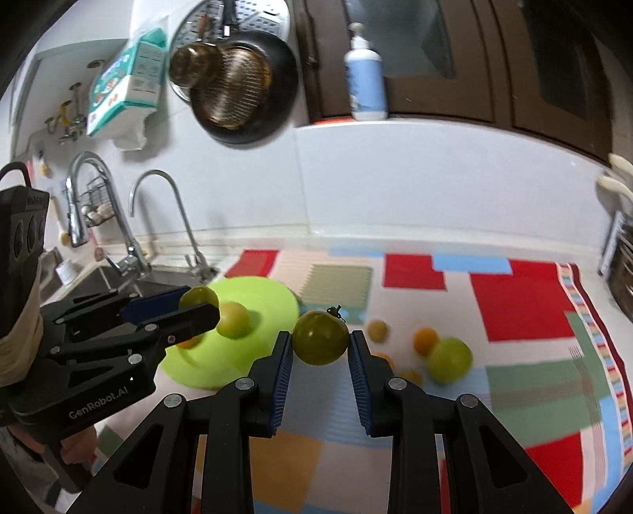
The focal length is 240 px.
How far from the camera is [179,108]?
375 mm

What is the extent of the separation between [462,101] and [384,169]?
219mm

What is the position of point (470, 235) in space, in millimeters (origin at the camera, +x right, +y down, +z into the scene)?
(276, -67, 381)

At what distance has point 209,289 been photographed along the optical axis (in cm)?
15.5

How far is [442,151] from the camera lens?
324 mm

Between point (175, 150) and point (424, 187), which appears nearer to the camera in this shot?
point (424, 187)

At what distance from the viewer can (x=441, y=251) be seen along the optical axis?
15.84 inches

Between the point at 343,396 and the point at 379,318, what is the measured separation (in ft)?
0.419

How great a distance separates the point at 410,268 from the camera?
1.294 feet

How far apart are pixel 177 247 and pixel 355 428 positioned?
2.032 feet

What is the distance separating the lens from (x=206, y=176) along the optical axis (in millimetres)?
461

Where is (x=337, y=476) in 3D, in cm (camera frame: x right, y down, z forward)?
(1.5, 17.9, 15.7)

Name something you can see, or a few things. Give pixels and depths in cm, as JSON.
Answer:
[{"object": "patchwork cloth", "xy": [514, 308], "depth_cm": 28.0}]

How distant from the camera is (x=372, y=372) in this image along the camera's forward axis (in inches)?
3.23

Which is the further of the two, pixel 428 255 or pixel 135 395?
pixel 428 255

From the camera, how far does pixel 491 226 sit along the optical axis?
0.363 m

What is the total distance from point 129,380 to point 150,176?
64.0 centimetres
